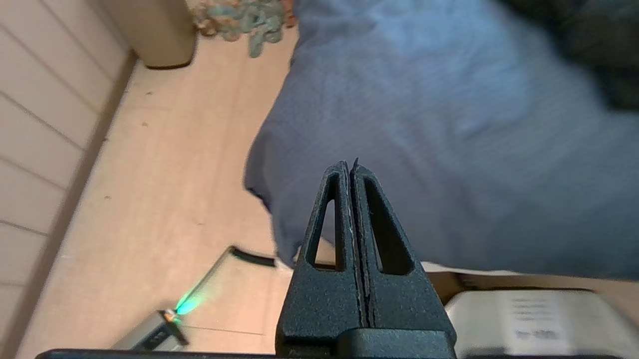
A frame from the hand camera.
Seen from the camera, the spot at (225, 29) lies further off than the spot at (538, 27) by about 89 cm.
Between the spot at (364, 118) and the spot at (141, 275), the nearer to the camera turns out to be the spot at (364, 118).
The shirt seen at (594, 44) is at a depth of 34 cm.
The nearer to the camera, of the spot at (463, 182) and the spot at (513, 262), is the spot at (463, 182).
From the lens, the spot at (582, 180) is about 34 cm away.
